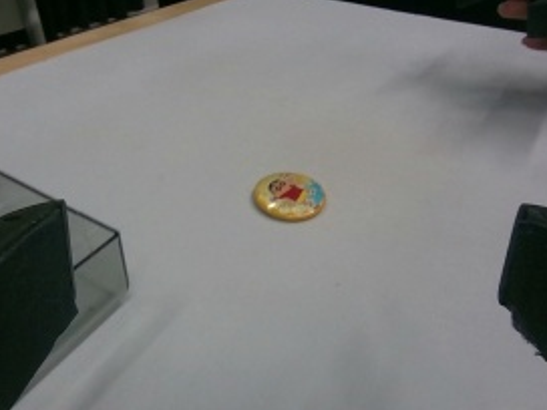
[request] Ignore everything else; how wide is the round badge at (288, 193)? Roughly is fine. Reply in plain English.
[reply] The round badge at (288, 193) is approximately 43 mm in width.
